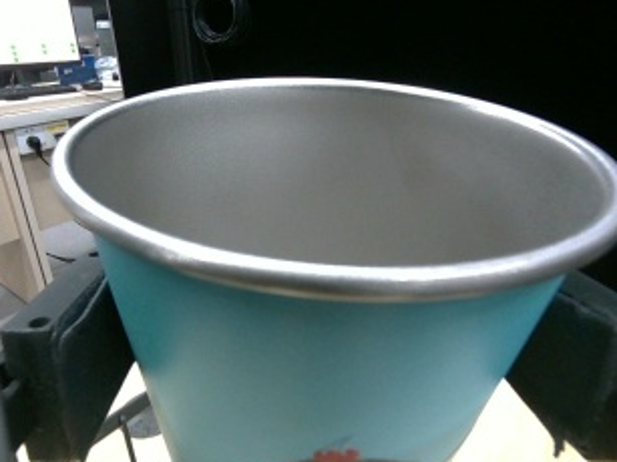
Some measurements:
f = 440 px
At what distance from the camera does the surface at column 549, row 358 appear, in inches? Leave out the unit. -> 3.1
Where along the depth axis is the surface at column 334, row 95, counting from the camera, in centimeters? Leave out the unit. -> 11.9
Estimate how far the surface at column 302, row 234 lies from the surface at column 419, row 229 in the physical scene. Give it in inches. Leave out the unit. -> 1.4
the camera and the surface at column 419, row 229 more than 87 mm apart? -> yes
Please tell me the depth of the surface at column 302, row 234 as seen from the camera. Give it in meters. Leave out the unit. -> 0.134
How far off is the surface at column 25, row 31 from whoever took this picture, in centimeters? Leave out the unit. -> 151.5
